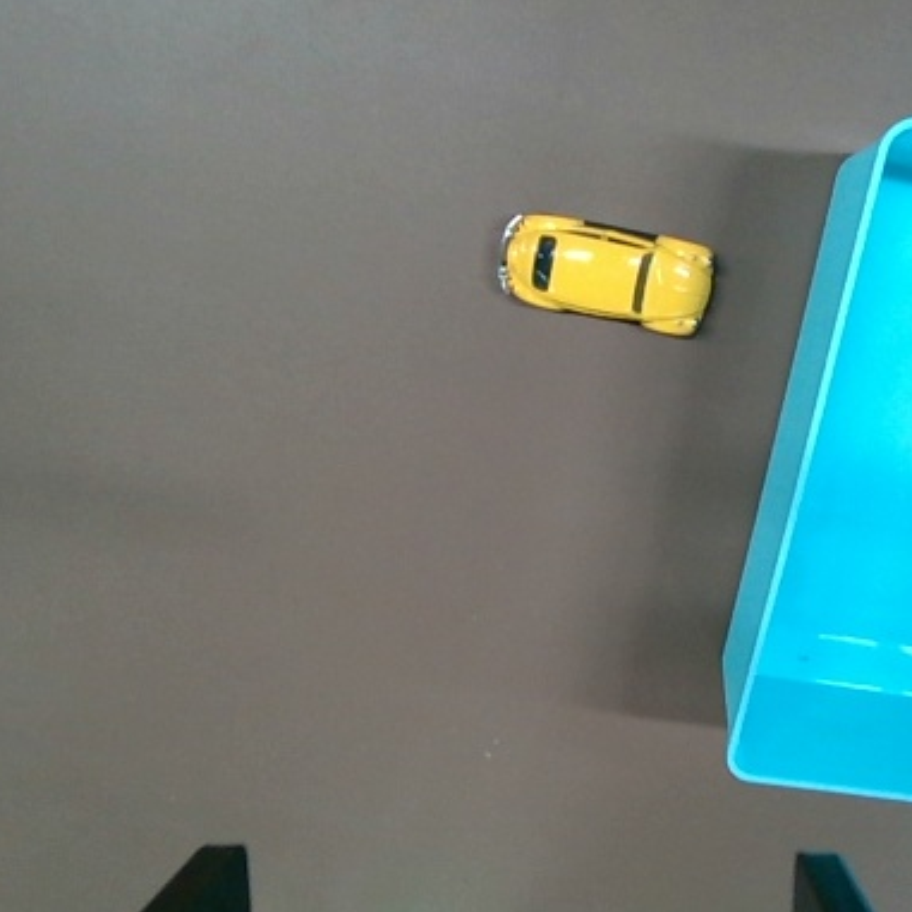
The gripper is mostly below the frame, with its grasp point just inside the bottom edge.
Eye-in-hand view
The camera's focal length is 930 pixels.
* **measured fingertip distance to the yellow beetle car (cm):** 35.2
